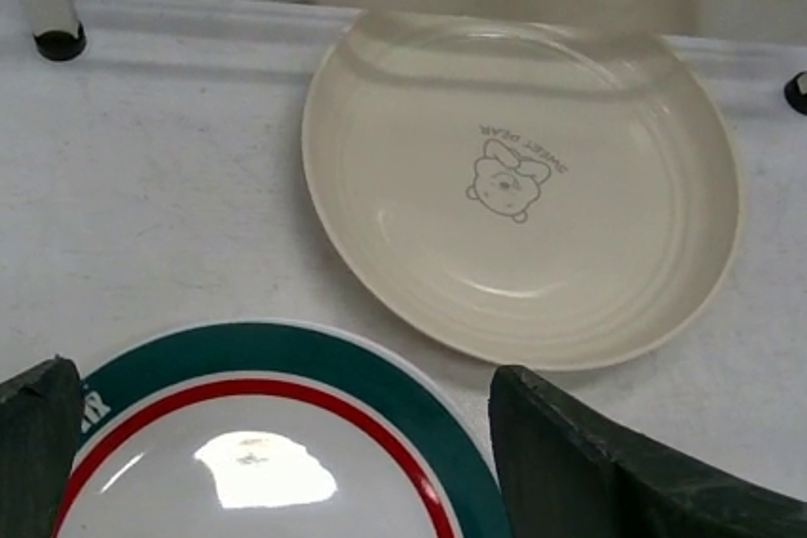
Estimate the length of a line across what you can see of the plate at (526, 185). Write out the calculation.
Actual span ≈ 19.5 cm
Opposite edges: (306, 176), (741, 216)
Span in pixels = √((741 - 306)² + (216 - 176)²) = 437 px
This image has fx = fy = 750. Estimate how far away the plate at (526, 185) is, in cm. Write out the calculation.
Distance = focal length × actual span / span in pixels = 750 × 19.5 / 437 = 33.5 cm
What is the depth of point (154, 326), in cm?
31.2
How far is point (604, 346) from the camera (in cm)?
31.1
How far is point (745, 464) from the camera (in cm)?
31.4
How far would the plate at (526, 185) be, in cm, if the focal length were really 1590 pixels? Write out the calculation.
Distance = focal length × actual span / span in pixels = 1590 × 19.5 / 437 = 70.9 cm
